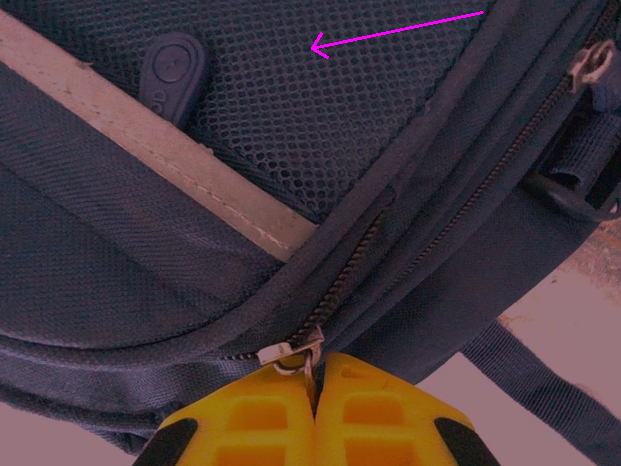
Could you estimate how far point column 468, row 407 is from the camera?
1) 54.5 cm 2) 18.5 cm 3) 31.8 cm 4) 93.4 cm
2
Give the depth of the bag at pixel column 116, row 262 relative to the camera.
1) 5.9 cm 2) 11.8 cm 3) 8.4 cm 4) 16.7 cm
3
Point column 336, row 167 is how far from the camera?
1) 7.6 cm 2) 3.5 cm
1
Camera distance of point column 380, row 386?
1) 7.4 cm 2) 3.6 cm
1
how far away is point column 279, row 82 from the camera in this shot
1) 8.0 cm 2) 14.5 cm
1
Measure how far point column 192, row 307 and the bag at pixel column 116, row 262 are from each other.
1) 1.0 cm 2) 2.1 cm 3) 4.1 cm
2
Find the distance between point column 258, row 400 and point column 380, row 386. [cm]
2.4 cm
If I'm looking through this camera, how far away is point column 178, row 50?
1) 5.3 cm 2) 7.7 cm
2
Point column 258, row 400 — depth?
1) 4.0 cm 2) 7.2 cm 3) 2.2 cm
2
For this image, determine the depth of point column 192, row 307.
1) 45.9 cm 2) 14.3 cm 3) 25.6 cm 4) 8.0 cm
4
